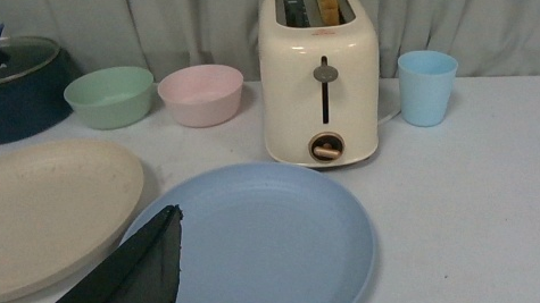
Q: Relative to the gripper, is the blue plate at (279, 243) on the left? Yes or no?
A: yes
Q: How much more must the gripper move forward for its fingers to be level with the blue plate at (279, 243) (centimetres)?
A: 23.1 cm
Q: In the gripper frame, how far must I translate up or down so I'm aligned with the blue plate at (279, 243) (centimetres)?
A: down by 25.9 cm
